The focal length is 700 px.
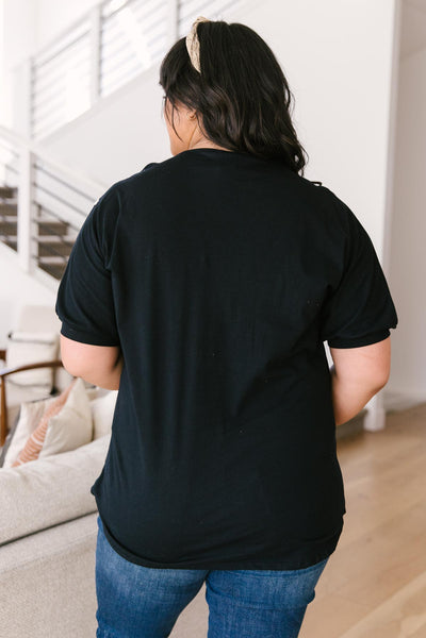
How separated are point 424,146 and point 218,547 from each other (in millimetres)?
5927

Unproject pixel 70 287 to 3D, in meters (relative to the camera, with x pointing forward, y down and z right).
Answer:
(0.89, -0.04, -0.18)

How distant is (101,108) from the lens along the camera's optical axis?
20.6ft

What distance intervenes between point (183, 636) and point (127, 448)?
94 centimetres

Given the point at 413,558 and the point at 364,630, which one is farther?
the point at 413,558

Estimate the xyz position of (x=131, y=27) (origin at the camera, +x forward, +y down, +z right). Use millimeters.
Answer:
(6578, -2762, -770)

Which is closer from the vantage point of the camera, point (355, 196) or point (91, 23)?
point (355, 196)

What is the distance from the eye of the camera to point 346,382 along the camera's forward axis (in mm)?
991

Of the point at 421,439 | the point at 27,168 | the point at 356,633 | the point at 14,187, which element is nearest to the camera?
the point at 356,633

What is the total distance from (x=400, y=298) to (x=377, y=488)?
3.02 metres

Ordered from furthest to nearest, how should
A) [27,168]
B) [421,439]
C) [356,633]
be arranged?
[27,168], [421,439], [356,633]

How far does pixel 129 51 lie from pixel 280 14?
2006 millimetres

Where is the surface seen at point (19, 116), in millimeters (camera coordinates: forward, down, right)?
(7145, -2082, -1984)

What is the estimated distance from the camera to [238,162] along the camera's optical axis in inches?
33.7

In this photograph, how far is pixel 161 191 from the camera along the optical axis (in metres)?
0.83

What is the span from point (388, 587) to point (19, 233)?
411 cm

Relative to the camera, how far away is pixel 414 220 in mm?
6285

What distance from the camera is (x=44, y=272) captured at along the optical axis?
5.56 meters

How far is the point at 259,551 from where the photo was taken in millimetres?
857

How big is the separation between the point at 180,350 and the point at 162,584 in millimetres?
308

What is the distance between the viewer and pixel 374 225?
4.76m

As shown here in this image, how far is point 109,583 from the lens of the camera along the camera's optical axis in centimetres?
92

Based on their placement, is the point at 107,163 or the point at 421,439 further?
the point at 107,163
